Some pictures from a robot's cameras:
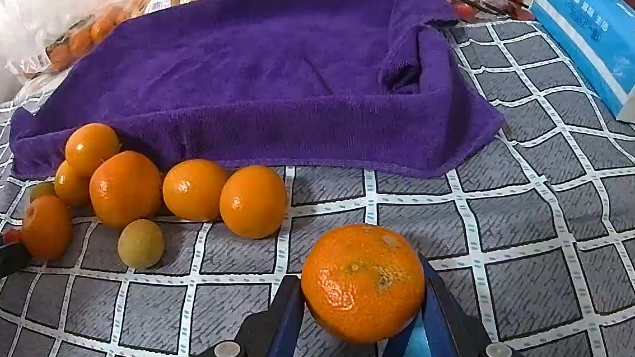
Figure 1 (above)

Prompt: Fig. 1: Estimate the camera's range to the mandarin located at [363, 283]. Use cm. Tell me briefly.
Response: That's 9.8 centimetres.

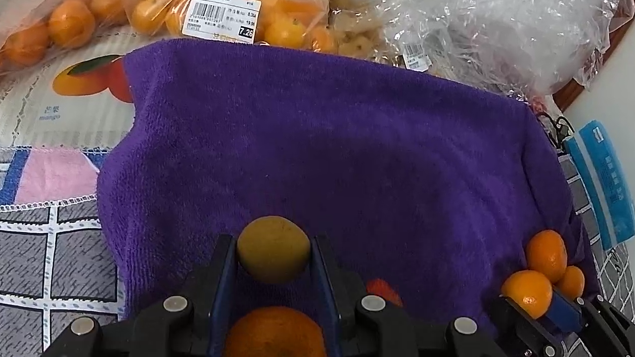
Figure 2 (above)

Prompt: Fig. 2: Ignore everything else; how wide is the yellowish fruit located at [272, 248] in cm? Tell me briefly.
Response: It's about 2.5 centimetres across.

